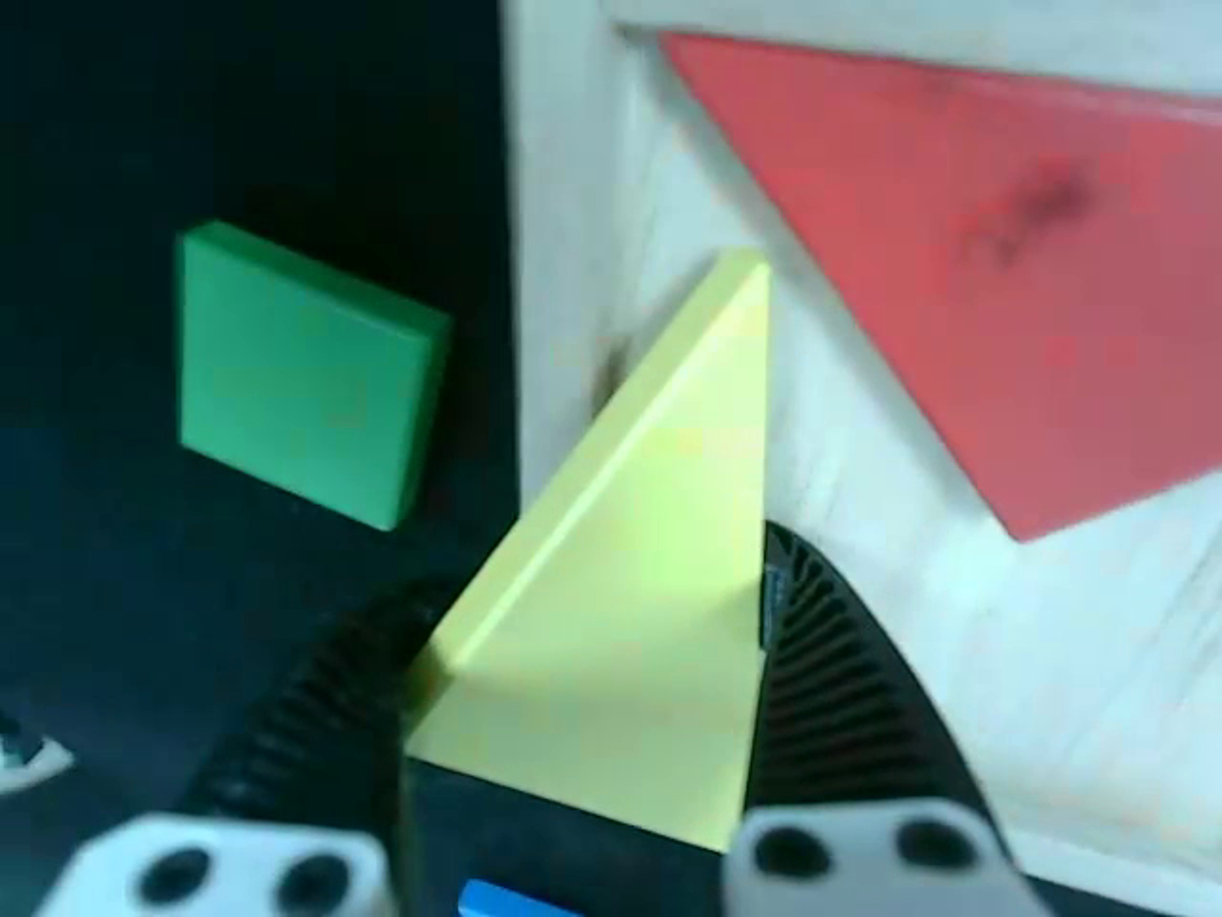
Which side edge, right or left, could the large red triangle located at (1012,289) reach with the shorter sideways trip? Right
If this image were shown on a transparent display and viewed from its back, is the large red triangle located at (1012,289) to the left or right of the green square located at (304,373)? Left
